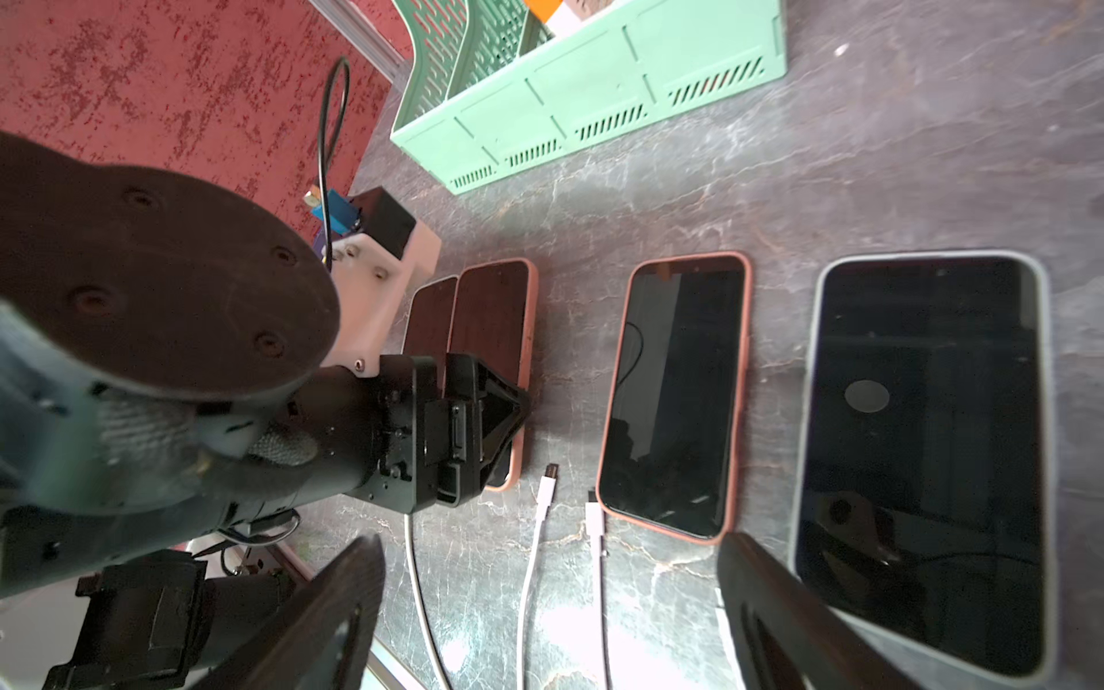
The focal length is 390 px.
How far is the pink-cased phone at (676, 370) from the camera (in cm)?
21.3
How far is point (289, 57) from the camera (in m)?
0.633
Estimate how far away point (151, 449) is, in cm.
9.1
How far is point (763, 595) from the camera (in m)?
0.076
